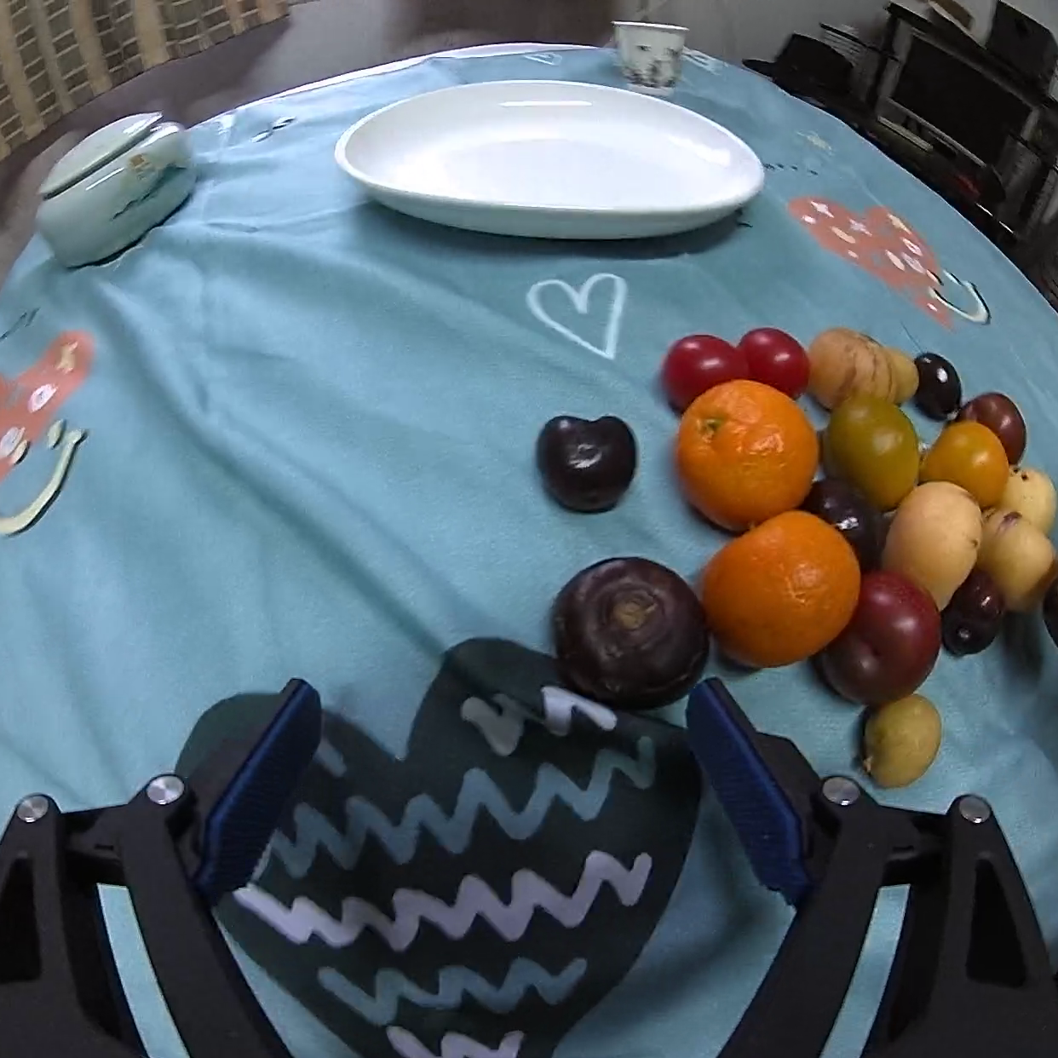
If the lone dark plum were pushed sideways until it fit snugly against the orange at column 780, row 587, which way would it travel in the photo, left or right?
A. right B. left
A

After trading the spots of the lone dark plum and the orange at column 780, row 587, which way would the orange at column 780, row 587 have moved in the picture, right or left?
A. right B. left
B

